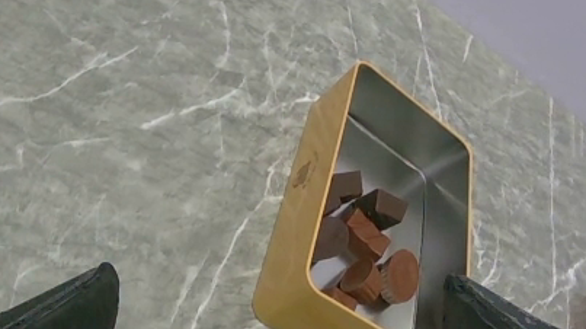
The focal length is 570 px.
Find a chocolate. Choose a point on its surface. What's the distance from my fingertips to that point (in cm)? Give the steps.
Where the fingertips would meet: pixel (277, 284), depth ~ 14.9 cm
Chocolate: pixel (381, 205), depth ~ 37.1 cm
Ahead = object depth - fingertip depth = 37.1 - 14.9 = 22.2 cm
Right of the fingertips ~ 5.9 cm
Down from the fingertips ~ -2.4 cm
Total distance = sqrt(ahead**2 + right**2 + down**2) = sqrt(22.2**2 + 5.9**2 + (-2.4)**2) = 23.1 cm
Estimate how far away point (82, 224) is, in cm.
27.4
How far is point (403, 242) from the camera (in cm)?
41.2
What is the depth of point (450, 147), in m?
0.432
